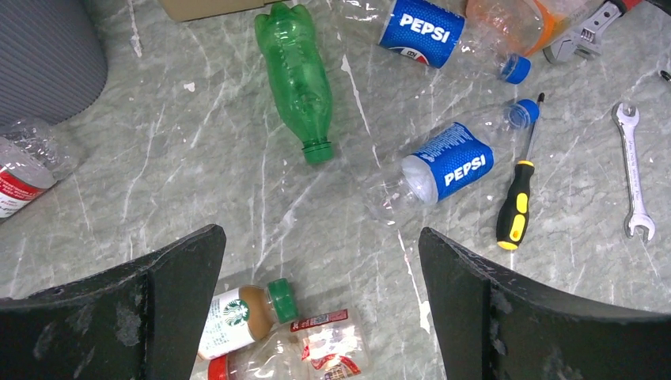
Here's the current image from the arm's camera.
Prompt: Which appears later when sweeping across the photo from left to right, the translucent green plastic bottle @ 285,27 or the blue cap @ 516,70?
Response: the blue cap

Prompt: False or true: from the camera, it is false that the blue cap @ 516,70 is right of the translucent green plastic bottle @ 285,27?
Response: false

